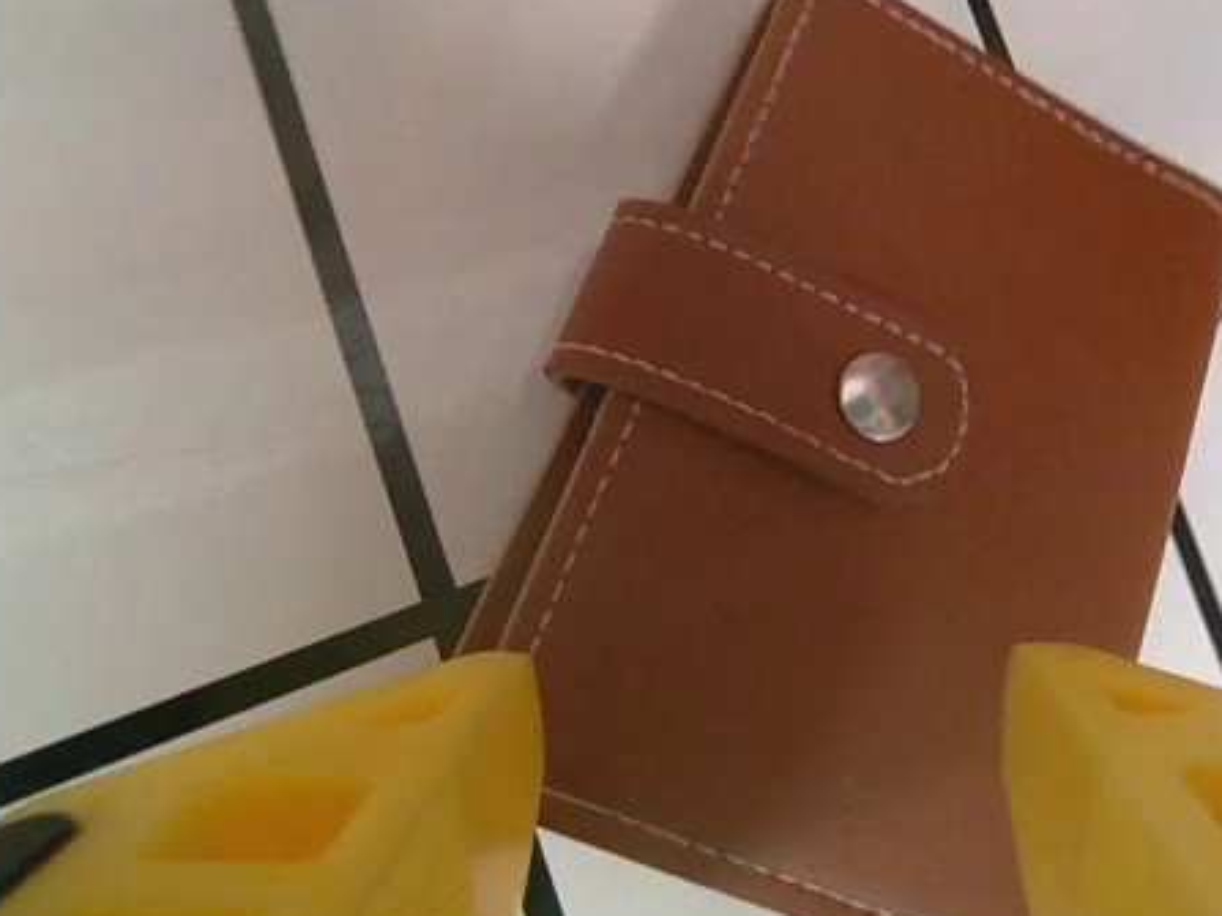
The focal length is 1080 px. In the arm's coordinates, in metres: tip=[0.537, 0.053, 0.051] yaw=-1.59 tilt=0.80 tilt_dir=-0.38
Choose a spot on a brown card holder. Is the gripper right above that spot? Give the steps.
Brown card holder: at (769, 602)
Where the gripper would land: (709, 691)
Error right in the picture ≈ 0.007 m
Error up in the picture ≈ 0.009 m
Picture right, in the arm's axes = (cos(yaw), sin(yaw)) = (cos(-1.59), sin(-1.59)) = (-0.019, -1.000)
Picture up, in the arm's axes = (-sin(yaw), cos(yaw)) = (1.000, -0.019)
Move = error right × picture right + error up × picture up = 0.007 × (-0.019, -1.000) + 0.009 × (1.000, -0.019) = (0.009, -0.007) m
New position = tip + move = (0.537, 0.053) + (0.009, -0.007) = (0.546, 0.046) m
Distance to move = √(0.009² + (-0.007)²) = 0.011 m
Lined up (within 0.02 m)? 0.011 < 0.02, so yes
